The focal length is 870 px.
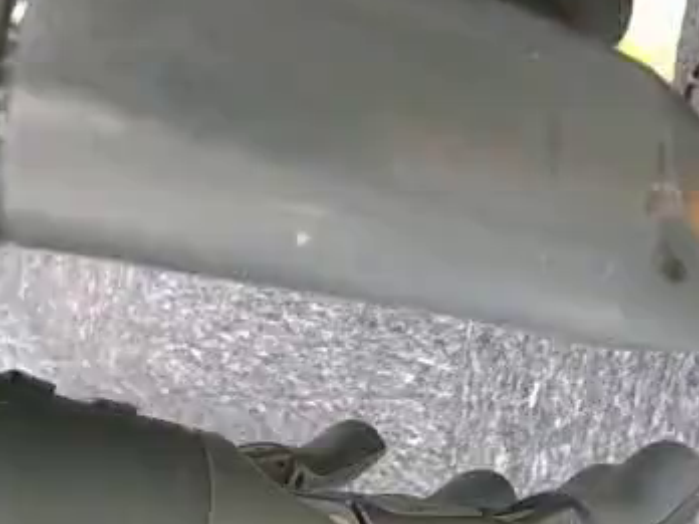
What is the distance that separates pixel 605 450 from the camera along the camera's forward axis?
0.68 meters

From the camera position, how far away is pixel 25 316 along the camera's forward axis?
4.567 feet

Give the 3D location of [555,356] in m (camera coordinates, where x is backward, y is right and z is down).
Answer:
(-0.712, 0.173, 0.079)

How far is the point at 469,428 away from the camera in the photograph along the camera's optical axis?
776 mm

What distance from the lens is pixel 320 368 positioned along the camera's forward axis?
921mm

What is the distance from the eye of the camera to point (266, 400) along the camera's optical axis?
0.98 metres

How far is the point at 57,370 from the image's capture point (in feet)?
4.32

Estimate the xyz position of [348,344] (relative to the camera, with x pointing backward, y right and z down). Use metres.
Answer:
(-0.892, 0.002, 0.083)

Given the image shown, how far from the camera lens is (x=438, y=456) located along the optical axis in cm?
80.1

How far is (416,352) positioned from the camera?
0.82 metres

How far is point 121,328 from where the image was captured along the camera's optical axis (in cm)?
119.8
